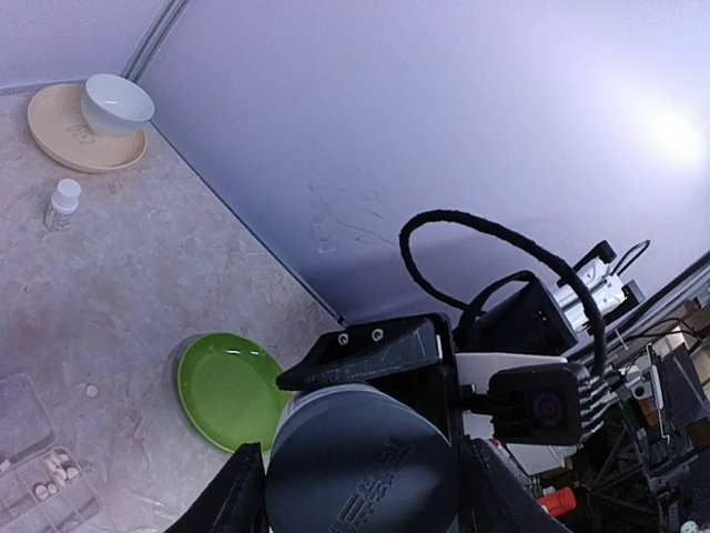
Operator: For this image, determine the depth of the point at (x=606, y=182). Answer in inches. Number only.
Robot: 21.2
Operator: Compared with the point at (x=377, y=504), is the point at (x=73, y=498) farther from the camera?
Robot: Yes.
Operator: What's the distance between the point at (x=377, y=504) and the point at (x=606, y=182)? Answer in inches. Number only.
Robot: 25.1
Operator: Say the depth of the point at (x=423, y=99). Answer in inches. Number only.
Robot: 22.4
